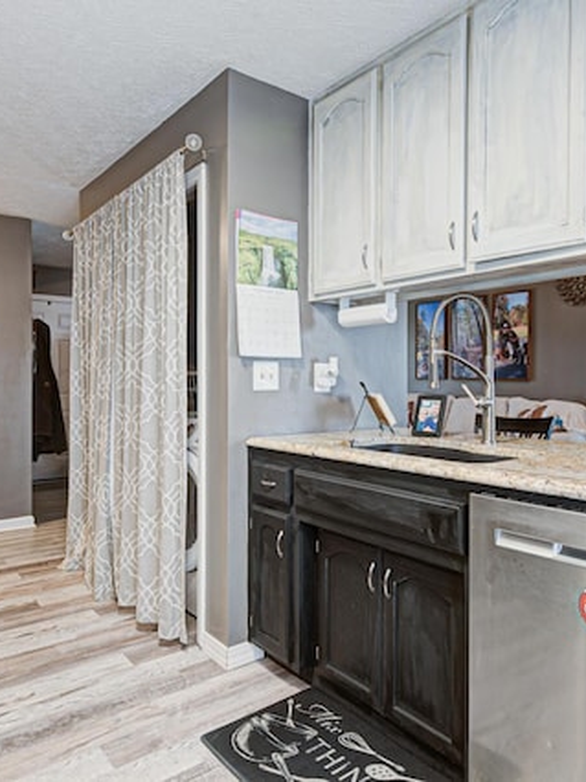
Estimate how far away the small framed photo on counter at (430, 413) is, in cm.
234.1
